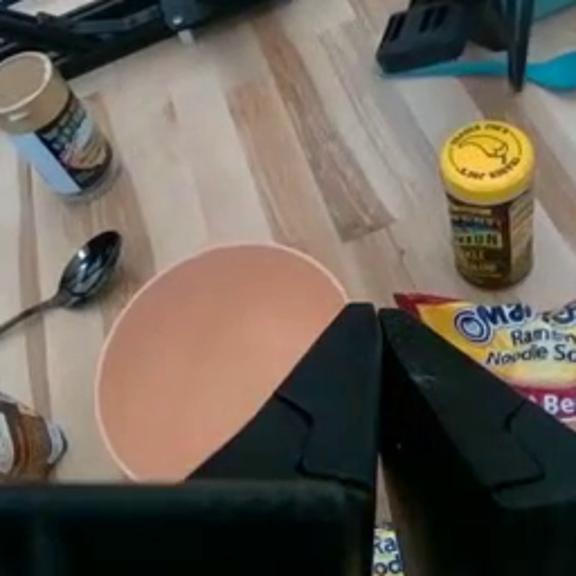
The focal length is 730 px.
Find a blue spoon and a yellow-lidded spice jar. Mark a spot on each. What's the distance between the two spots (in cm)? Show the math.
Blue spoon: at (572, 70), depth ~ 53.4 cm
Yellow-lidded spice jar: at (487, 156), depth ~ 38.2 cm
Gap across the image ~ 12.5 cm
Depth gap = 53.4 - 38.2 = 15.2 cm
Straight-line distance = sqrt(gap across the image**2 + depth gap**2) = sqrt(12.5**2 + 15.2**2) = 19.7 cm
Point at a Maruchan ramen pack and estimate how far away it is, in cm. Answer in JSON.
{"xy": [568, 354], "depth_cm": 36.1}
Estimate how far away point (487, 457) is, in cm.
6.2
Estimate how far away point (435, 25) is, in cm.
43.4
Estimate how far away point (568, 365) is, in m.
0.359
